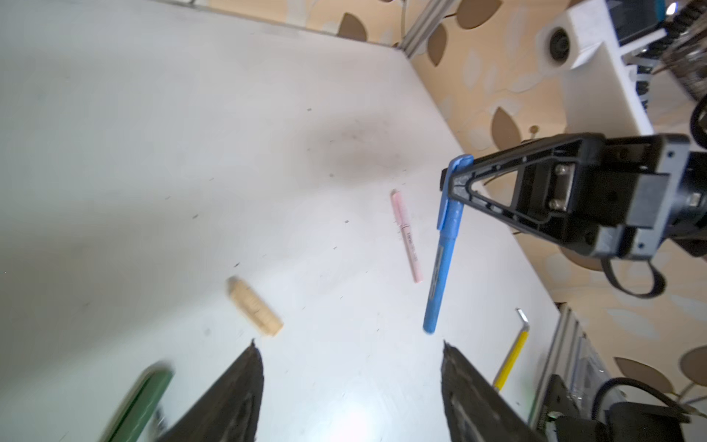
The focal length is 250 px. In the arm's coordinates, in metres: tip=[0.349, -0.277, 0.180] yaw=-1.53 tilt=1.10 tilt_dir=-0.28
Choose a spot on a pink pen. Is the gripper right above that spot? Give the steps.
Pink pen: at (396, 197)
Where the gripper would land: (252, 373)
Error right in the picture ≈ 0.172 m
Error up in the picture ≈ 0.225 m
Picture right, in the arm's axes = (cos(yaw), sin(yaw)) = (cos(-1.53), sin(-1.53)) = (0.041, -0.999)
Picture up, in the arm's axes = (-sin(yaw), cos(yaw)) = (0.999, 0.041)
Move = error right · picture right + error up · picture up = 0.172 · (0.041, -0.999) + 0.225 · (0.999, 0.041) = (0.232, -0.163) m
Goal = tip + move = (0.349, -0.277) + (0.232, -0.163) = (0.581, -0.440) m
Distance to move = √(0.232² + (-0.163)²) = 0.284 m
Lined up (within 0.02 m)? 0.284 ≥ 0.02, so no
